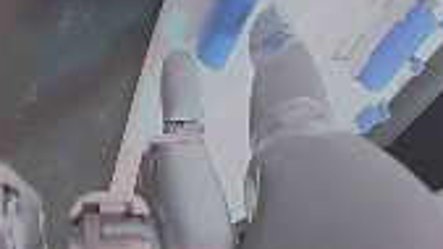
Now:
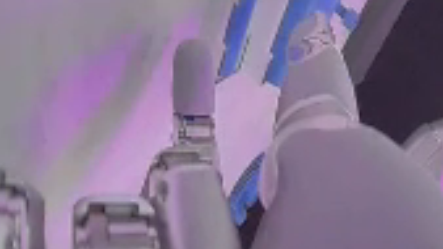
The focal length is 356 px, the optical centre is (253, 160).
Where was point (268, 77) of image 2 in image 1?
[363, 75]
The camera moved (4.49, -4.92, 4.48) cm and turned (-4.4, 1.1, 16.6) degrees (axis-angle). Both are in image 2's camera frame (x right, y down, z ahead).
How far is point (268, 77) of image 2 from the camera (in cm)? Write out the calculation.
In image 1: (363, 75)
Lens distortion: too large to triangulate
Estimated depth ≈ 19.3 cm
